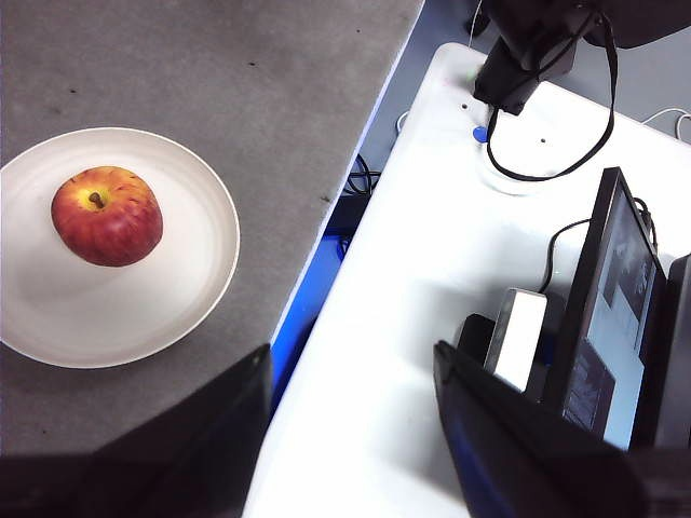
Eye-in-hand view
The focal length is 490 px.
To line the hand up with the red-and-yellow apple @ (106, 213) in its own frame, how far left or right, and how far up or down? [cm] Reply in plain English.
The sideways and vertical offset from the gripper's axis to the red-and-yellow apple @ (106, 213) is 17.9 centimeters left and 2.2 centimeters down.

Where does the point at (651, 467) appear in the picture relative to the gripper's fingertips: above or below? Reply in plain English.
The point at (651, 467) appears below the gripper's fingertips in the picture.

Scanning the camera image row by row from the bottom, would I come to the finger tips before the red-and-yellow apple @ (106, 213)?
Yes.

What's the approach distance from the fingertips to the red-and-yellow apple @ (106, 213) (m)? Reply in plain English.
The approach-axis offset between the TCP and the red-and-yellow apple @ (106, 213) is 0.232 meters.

